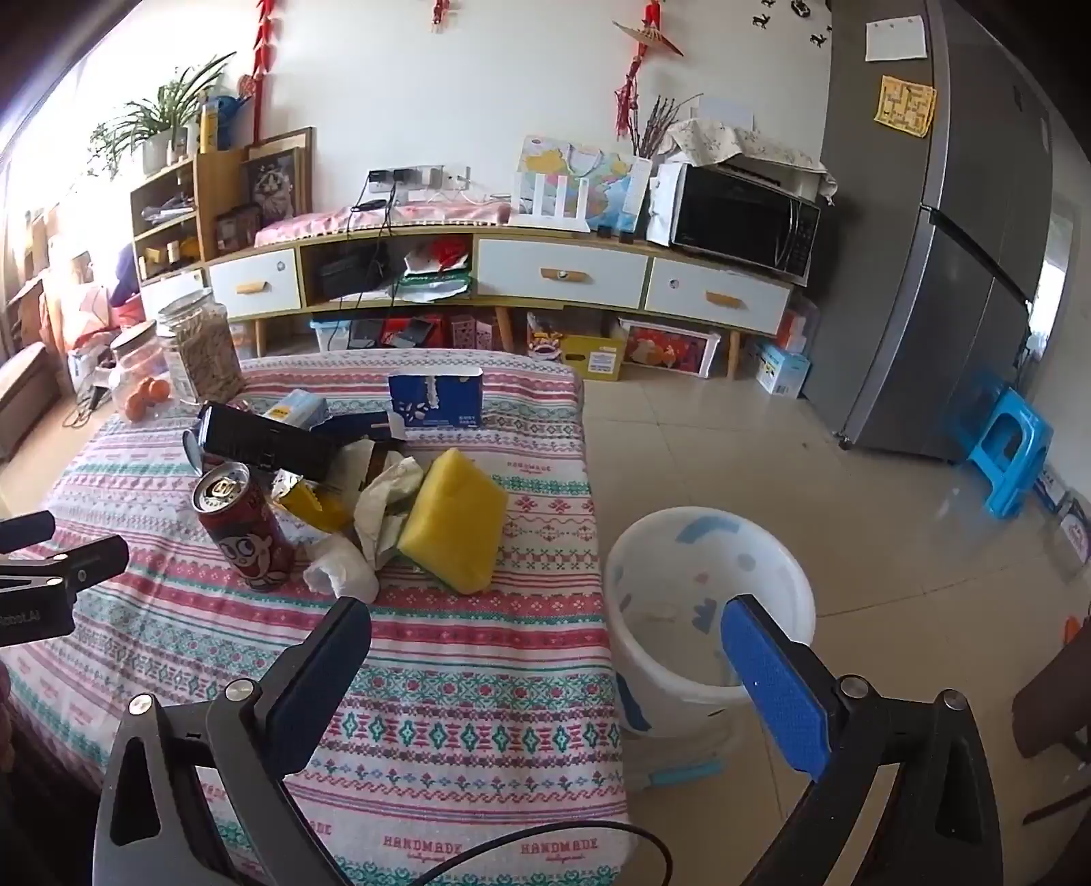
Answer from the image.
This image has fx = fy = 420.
1. Is it false that the microwave at [710, 210] is smaller than the yellow sponge in real life?
yes
2. Which would you need a smaller bag to carry, the yellow sponge or the microwave at [710, 210]?
the yellow sponge
